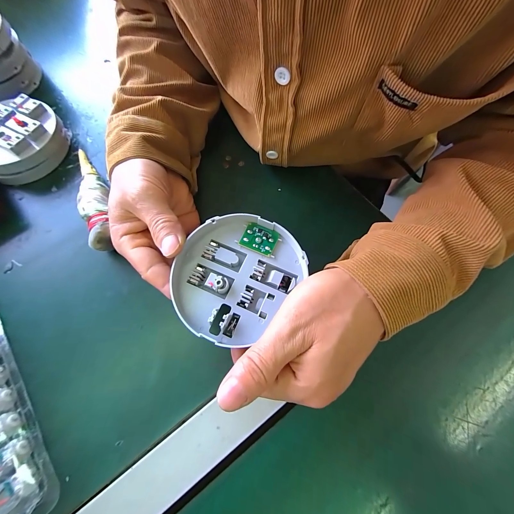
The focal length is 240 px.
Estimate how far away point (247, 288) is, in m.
0.186
